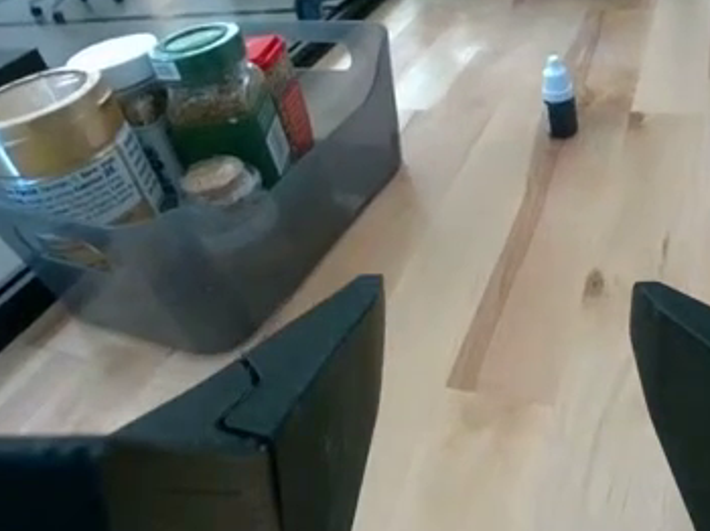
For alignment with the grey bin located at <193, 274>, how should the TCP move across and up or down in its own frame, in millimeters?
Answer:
The in-plane displacement from the gripper axis to the grey bin located at <193, 274> amounts to 115 mm left and 68 mm down.
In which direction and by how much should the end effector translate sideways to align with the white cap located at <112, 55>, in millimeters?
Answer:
Roughly 175 mm left for the white cap located at <112, 55>.
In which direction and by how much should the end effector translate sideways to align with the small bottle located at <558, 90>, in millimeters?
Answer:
Roughly 52 mm right for the small bottle located at <558, 90>.
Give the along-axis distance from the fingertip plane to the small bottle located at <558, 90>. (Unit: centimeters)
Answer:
Close to 28.5 cm.
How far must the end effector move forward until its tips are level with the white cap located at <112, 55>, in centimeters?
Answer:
About 22.4 cm along the axis.
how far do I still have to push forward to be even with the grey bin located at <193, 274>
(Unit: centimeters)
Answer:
Approximately 14.2 cm.
